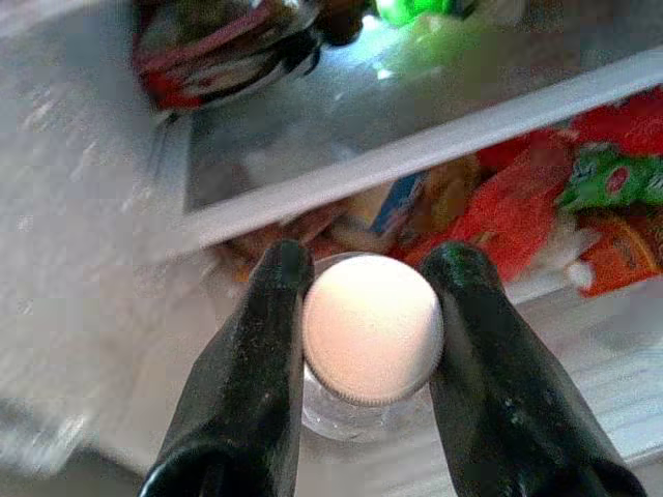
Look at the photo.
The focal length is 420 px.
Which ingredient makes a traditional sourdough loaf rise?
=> Sourdough starter (wild yeast)
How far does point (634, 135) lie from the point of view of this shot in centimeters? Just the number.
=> 37.9
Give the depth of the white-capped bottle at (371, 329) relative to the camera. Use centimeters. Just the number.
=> 8.0
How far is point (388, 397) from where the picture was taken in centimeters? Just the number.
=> 7.6
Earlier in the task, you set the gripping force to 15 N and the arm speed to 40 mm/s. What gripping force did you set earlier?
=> 15 N
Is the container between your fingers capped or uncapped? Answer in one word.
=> Capped
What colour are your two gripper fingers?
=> Black
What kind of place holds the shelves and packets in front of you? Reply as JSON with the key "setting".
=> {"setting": "fridge or freezer"}
